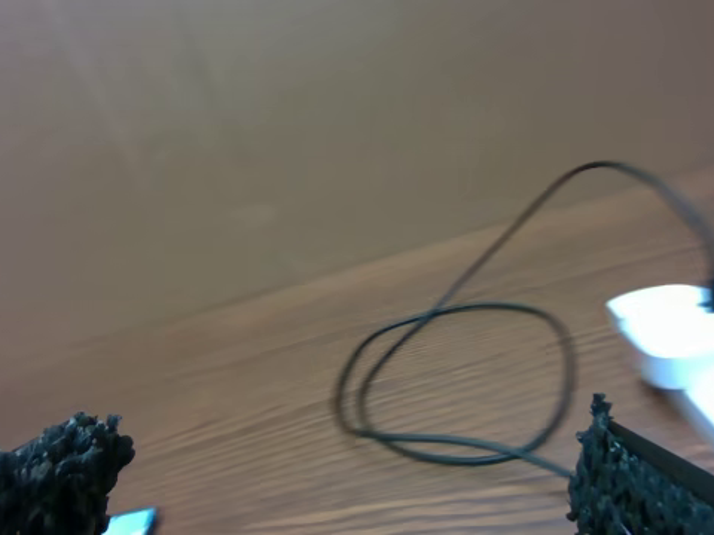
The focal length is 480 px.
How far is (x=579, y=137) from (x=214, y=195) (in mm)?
452

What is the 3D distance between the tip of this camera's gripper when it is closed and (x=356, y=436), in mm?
286

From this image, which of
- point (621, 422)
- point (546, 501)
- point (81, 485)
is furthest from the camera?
point (621, 422)

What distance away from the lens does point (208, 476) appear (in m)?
0.380

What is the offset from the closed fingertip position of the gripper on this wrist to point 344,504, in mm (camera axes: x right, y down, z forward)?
(-7, 119, 217)

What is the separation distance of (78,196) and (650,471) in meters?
0.714

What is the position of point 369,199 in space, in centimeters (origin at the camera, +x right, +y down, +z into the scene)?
(1.6, -8.6, 61.2)

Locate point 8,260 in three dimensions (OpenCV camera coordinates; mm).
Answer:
(-505, -10, 686)

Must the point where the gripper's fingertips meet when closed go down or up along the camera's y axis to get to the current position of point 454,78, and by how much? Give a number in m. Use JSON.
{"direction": "up", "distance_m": 0.249}

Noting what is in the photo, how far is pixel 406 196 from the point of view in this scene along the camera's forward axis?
0.607 m

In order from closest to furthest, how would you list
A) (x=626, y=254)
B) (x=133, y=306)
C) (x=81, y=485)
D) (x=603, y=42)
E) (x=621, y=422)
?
(x=81, y=485) → (x=621, y=422) → (x=626, y=254) → (x=603, y=42) → (x=133, y=306)

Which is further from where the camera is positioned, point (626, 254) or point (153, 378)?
point (153, 378)

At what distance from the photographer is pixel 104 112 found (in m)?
0.589

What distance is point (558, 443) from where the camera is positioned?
299 mm

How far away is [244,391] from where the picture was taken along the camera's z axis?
0.468m

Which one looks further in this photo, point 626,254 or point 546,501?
point 626,254

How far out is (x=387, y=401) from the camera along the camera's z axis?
1.264ft

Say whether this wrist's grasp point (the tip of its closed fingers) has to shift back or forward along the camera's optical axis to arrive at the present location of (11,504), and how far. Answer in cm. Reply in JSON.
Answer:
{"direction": "back", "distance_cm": 2.9}

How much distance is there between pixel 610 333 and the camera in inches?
14.56

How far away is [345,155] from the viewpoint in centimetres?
59.1

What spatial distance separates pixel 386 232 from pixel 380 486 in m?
0.366

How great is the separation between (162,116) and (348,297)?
12.53 inches

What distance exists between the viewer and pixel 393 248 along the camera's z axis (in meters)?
0.637

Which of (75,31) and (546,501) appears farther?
(75,31)

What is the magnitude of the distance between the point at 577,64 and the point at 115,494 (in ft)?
2.042

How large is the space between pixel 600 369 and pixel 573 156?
320mm

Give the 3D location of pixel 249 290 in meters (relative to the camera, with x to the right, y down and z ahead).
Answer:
(-0.152, 0.032, 0.678)
